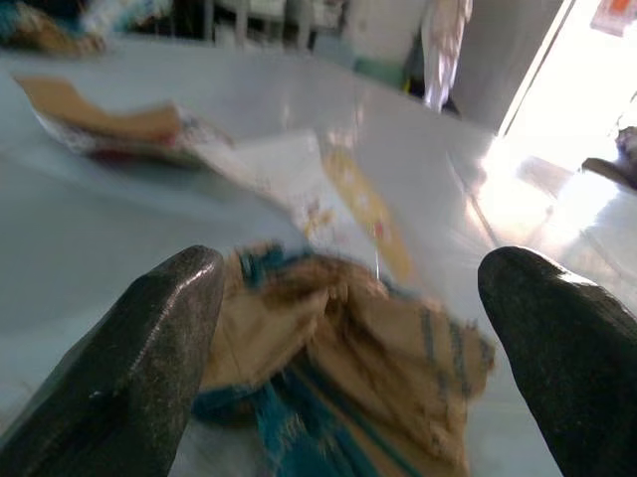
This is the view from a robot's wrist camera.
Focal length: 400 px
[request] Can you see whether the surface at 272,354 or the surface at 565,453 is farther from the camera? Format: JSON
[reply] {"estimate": "surface at 272,354"}
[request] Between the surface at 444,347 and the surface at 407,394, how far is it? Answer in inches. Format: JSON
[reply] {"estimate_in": 0.7}
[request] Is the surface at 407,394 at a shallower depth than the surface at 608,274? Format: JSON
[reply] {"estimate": true}
